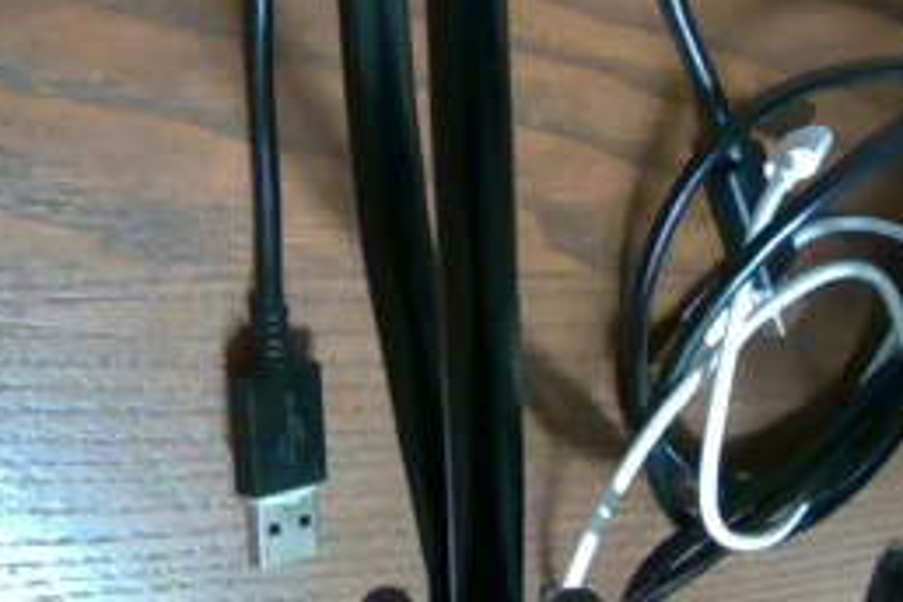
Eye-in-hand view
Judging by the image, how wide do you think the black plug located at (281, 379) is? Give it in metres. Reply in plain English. For the black plug located at (281, 379), the width is 0.015 metres.
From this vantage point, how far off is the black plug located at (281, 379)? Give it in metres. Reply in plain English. In this image, the depth of the black plug located at (281, 379) is roughly 0.191 metres.
